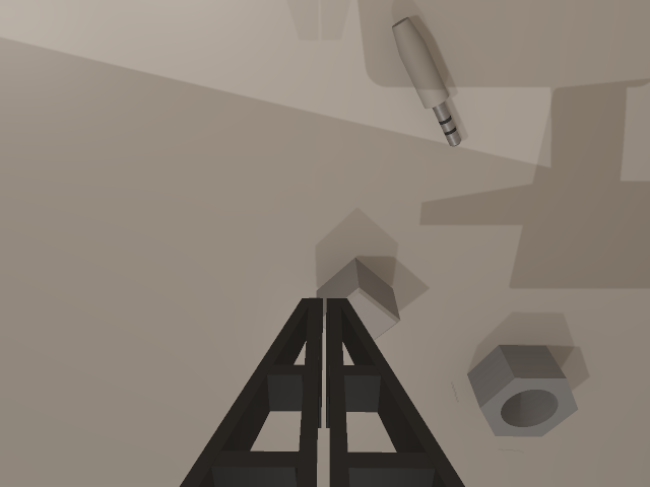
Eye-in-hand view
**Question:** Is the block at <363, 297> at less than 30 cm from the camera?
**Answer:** Yes.

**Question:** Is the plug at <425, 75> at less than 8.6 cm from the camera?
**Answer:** No.

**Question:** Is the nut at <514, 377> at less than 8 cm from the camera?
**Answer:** No.

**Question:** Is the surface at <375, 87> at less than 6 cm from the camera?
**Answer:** No.

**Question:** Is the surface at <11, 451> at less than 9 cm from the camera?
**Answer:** No.

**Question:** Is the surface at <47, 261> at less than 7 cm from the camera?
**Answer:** No.

